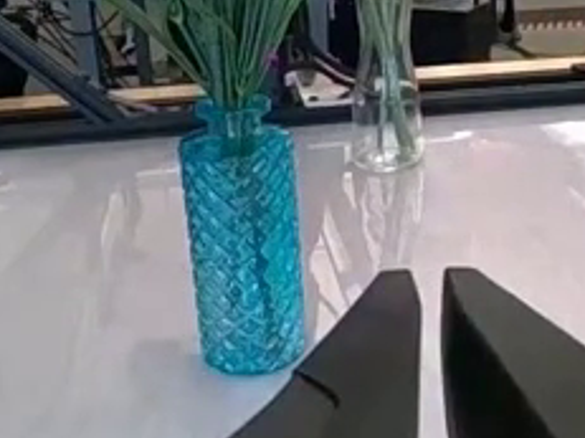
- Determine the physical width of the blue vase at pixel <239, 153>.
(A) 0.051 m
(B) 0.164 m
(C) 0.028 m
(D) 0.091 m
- A
